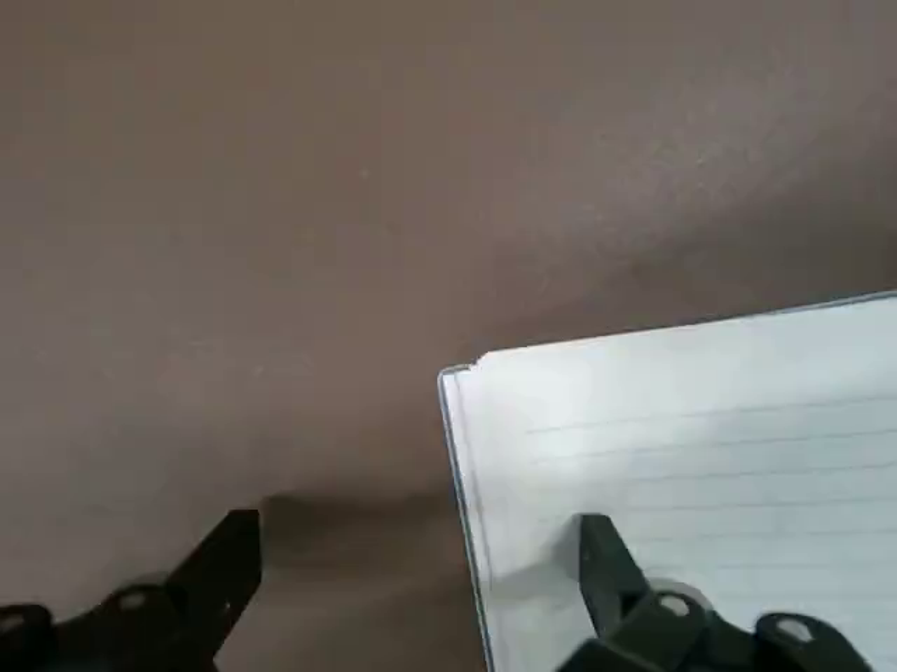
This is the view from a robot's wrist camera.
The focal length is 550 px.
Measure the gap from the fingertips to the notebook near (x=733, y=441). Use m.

Around 0.086 metres.

